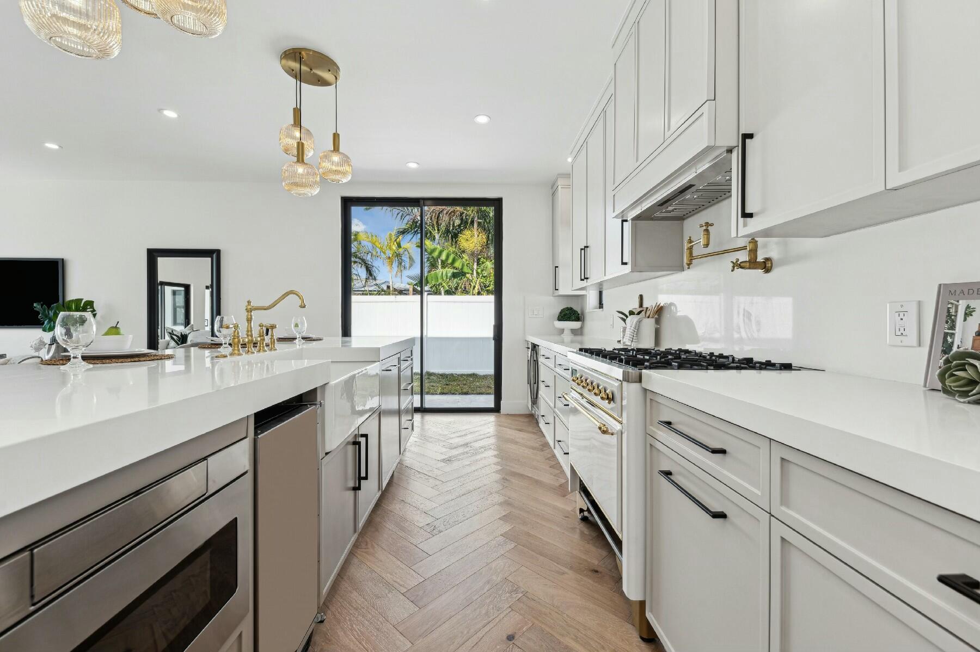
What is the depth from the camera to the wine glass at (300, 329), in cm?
267.7
